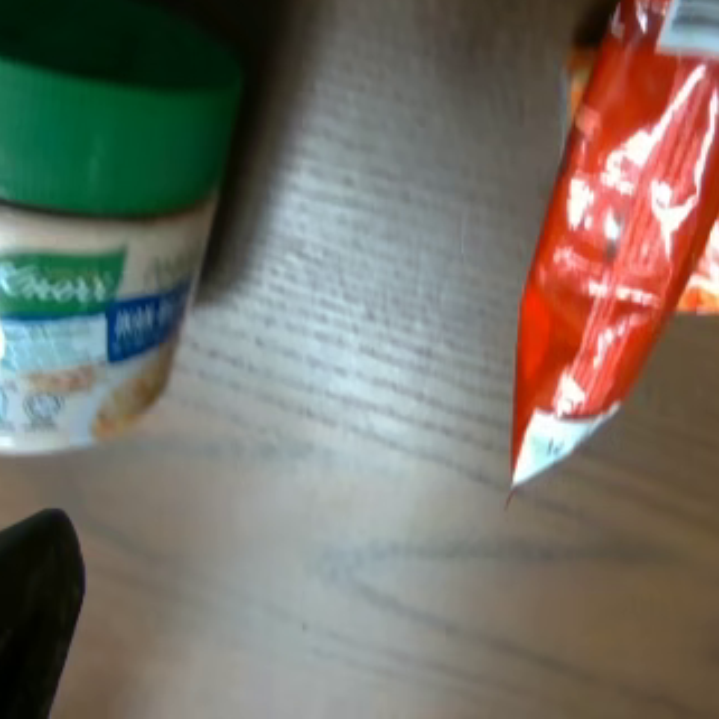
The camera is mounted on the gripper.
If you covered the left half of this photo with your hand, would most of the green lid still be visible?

No.

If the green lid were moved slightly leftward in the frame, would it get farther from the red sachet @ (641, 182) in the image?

Yes.

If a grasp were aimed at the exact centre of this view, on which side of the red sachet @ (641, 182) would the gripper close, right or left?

Left.

